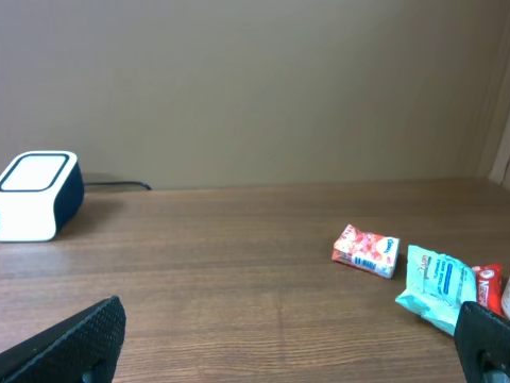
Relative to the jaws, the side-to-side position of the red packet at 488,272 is 234 millimeters right.
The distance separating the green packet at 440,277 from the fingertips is 336 millimeters.
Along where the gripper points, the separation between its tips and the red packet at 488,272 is 260 millimeters.
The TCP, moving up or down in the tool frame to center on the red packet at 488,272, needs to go 187 millimeters down.
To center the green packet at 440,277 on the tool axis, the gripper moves 165 millimeters right and 174 millimeters down.
